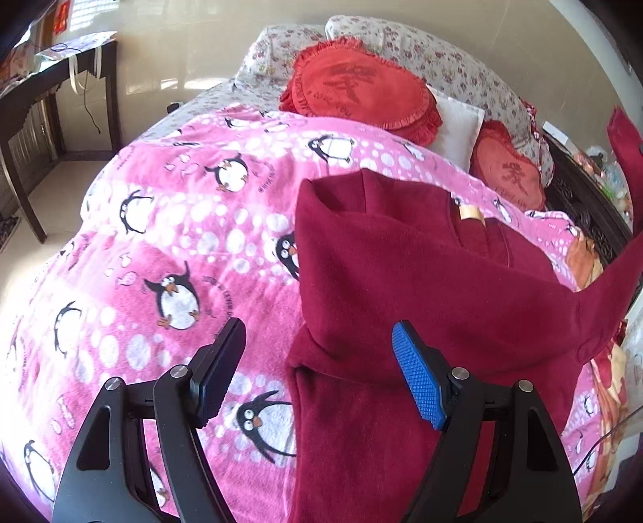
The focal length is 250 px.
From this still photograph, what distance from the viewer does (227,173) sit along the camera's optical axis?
8.63 inches

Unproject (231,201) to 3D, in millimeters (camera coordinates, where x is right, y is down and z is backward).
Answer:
(-78, -56, -210)

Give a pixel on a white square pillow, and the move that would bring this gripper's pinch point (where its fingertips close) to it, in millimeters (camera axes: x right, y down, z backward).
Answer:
(458, 129), offset (419, -434, -441)

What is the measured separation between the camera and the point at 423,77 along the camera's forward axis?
1.898 ft

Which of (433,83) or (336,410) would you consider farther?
(433,83)

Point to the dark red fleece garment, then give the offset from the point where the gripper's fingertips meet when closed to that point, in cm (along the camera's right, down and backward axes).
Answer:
(402, 290), offset (6.3, -1.5, -4.6)

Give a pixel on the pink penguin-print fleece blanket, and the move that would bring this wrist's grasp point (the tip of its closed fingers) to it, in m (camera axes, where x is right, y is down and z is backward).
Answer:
[169,225], offset (-0.134, -0.069, -0.064)

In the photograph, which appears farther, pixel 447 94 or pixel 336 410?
pixel 447 94

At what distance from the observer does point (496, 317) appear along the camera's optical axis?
0.153 m

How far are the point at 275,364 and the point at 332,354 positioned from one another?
41mm

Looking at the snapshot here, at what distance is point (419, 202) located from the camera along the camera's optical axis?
229 mm

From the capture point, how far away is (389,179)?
0.722 ft

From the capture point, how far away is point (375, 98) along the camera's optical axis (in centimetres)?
48.8

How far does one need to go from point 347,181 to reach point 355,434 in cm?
20.1

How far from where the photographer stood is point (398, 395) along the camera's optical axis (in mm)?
165

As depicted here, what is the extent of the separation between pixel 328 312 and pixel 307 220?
0.070m

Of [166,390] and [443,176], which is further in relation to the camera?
[443,176]

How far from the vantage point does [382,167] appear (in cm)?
25.2

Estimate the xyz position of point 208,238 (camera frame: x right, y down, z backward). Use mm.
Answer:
(-93, -21, -196)

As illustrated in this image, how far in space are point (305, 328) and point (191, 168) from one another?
194 mm
